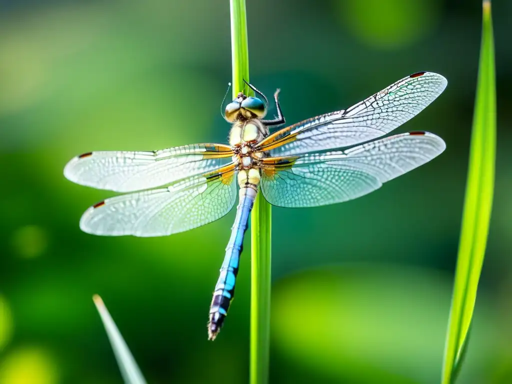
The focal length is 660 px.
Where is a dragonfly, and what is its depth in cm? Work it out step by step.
Location: (258, 169)
Opposite edges: (82, 220), (443, 89)
Apparent size = sqrt((443 - 82)^2 + (220 - 89)^2) = 384 px
Physical size ≈ 7.1 cm
Depth = focal length * physical size / apparent size = 660 * 7.1 / 384 = 12.2 cm
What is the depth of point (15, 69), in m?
0.168
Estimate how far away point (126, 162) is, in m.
0.124
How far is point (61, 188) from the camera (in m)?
0.148
